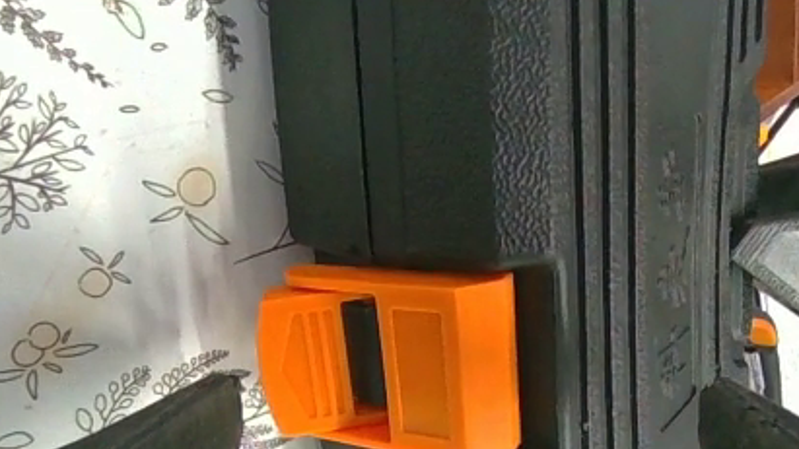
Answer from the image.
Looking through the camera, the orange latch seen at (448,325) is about 13.6 cm away.
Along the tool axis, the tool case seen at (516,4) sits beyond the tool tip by 3.5 cm.
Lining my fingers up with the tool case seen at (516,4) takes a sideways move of 0.9 cm right.
